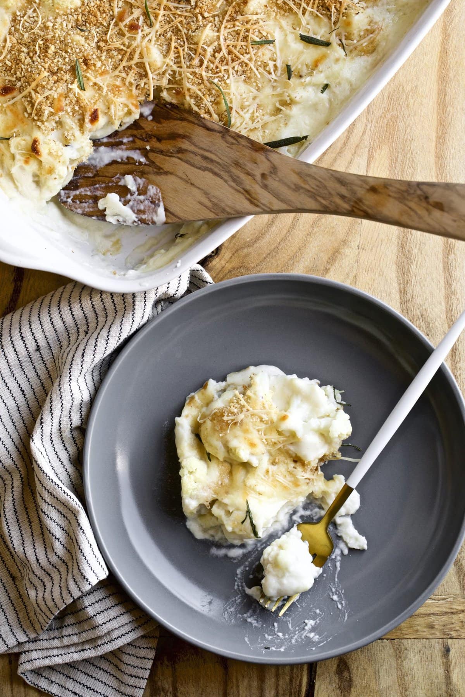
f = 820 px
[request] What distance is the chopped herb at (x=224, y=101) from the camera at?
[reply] About 46.6 centimeters from the camera.
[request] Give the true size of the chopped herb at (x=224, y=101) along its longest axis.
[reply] My estimate is 2.9 centimeters.
